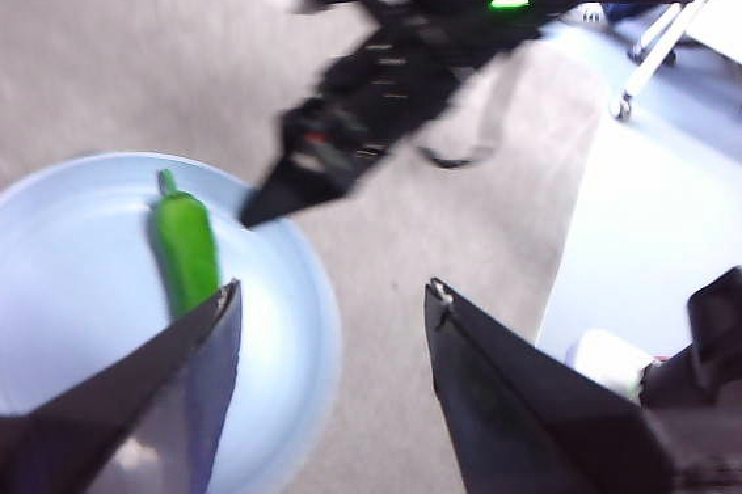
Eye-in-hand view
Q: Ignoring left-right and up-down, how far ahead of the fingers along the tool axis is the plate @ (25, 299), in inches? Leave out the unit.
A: 6
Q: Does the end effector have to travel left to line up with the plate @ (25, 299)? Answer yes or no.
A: Yes
